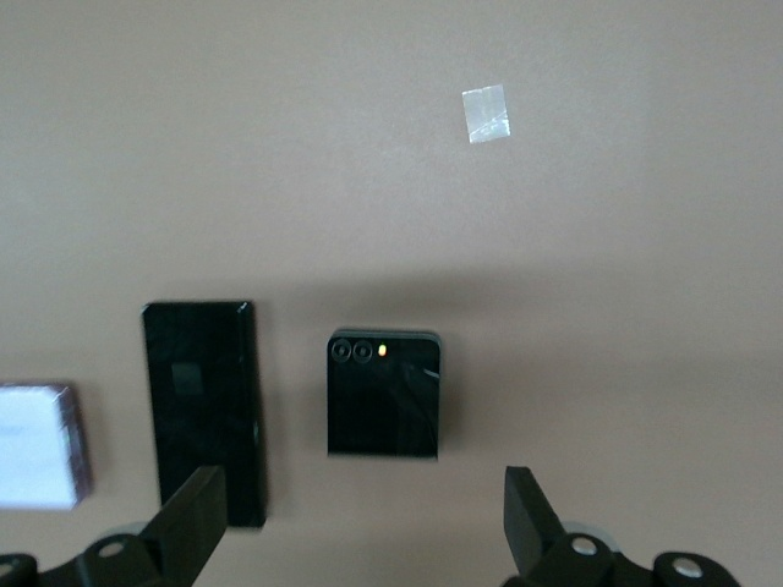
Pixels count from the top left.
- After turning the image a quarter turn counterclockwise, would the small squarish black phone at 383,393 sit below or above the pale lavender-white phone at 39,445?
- Above.
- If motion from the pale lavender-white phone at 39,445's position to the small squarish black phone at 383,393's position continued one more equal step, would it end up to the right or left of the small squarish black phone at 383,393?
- Right.
